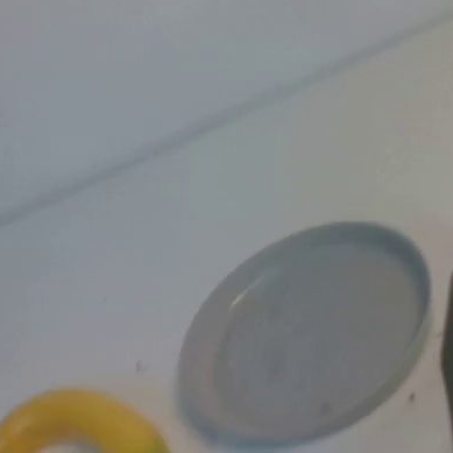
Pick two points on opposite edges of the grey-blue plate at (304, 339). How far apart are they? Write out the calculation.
True span ~ 18.5 cm
Edge pixels: (180, 399), (427, 276)
Apparent span = sqrt((427 - 180)**2 + (399 - 276)**2) = 276 px
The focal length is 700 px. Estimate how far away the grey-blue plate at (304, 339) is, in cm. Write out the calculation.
Distance = focal length * true span / apparent span = 700 * 18.5 / 276 = 46.9 cm
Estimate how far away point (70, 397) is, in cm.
49.5
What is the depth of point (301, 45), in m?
0.79
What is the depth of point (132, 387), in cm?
52.2
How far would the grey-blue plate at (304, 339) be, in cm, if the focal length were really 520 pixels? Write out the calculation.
Distance = focal length * true span / apparent span = 520 * 18.5 / 276 = 34.9 cm
